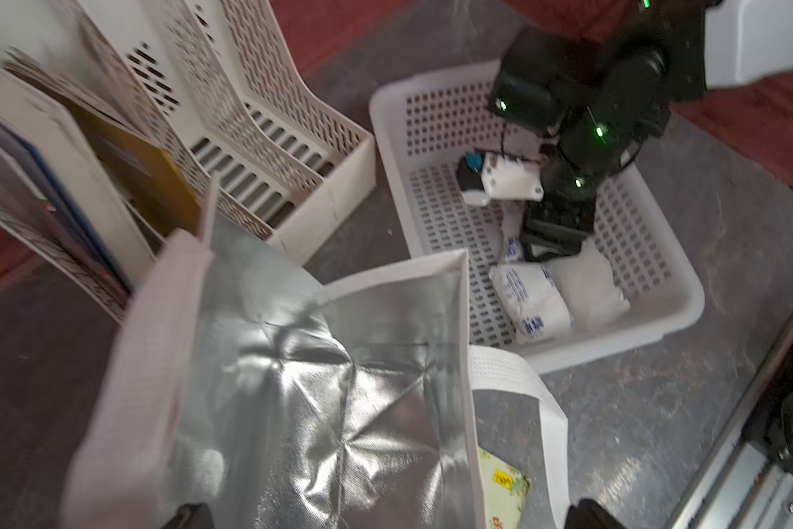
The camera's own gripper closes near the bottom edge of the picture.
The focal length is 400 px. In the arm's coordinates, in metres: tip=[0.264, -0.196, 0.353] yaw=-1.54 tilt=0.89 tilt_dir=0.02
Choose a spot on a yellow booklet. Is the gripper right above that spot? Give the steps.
Yellow booklet: pixel (118, 141)
Where the gripper would land: (387, 492)
Offset right in the image ≈ -0.209 m
Offset up in the image ≈ 0.238 m
Image right, in the arm's axes = (cos(yaw), sin(yaw)) = (cos(-1.54), sin(-1.54)) = (0.031, -1.000)
Image up, in the arm's axes = (-sin(yaw), cos(yaw)) = (1.000, 0.031)
Move = offset right × image right + offset up × image up = -0.209 × (0.031, -1.000) + 0.238 × (1.000, 0.031) = (0.232, 0.216) m
Target = tip + move = (0.264, -0.196) + (0.232, 0.216) = (0.496, 0.020) m
Length of the move = √(0.232² + 0.216²) = 0.317 m
Lined up (within 0.02 m)? 0.317 ≥ 0.02, so no
